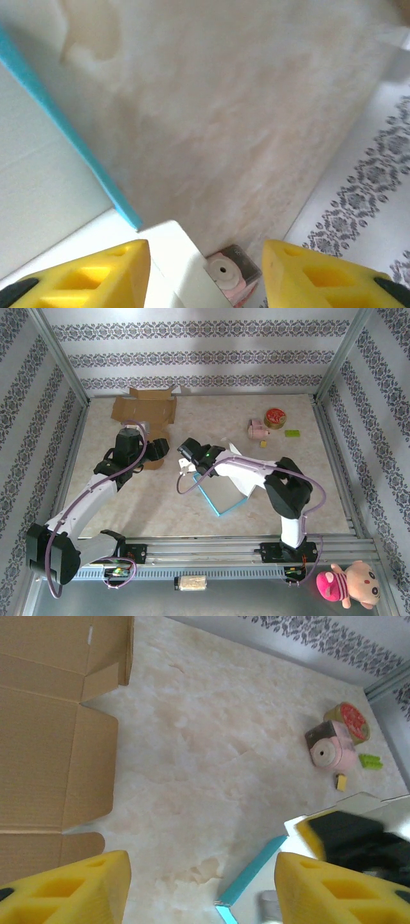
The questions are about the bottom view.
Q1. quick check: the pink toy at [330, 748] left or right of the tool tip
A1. right

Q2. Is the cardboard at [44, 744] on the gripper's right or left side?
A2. left

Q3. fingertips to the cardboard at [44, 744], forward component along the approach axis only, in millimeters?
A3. 182

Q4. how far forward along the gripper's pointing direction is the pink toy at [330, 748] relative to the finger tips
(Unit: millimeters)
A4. 349

